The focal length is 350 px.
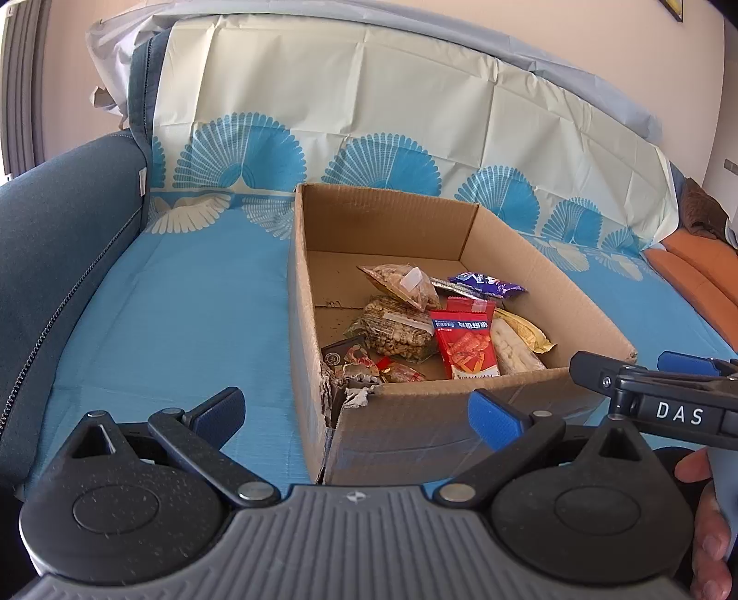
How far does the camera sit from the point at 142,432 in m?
0.081

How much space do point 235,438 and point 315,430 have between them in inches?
3.86

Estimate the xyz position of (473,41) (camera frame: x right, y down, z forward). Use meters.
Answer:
(0.268, -0.624, 0.586)

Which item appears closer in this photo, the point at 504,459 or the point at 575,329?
the point at 504,459

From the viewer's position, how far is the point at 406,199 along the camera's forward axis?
1.507 feet

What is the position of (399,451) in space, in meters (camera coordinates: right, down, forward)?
(0.026, 0.090, 0.204)

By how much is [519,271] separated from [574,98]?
71.7 cm

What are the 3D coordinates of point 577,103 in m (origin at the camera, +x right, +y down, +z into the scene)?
(0.611, -0.572, 0.683)

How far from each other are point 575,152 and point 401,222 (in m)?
0.662

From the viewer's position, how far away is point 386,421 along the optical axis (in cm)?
18.2

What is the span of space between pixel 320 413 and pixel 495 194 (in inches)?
28.96

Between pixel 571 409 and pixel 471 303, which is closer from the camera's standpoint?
pixel 571 409

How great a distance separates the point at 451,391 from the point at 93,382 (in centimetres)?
32.6

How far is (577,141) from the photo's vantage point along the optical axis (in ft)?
2.359

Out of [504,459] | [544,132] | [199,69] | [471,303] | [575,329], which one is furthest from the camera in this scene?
[544,132]

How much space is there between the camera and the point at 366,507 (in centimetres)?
5.6

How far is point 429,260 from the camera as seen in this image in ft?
1.729

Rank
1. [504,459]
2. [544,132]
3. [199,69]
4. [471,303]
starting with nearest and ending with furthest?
[504,459] < [471,303] < [199,69] < [544,132]

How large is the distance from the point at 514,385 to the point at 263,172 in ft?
1.927

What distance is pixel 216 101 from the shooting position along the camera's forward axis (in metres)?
0.524

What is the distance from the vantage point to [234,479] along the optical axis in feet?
0.205

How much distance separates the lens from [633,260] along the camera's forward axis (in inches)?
35.00

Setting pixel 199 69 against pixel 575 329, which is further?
pixel 199 69
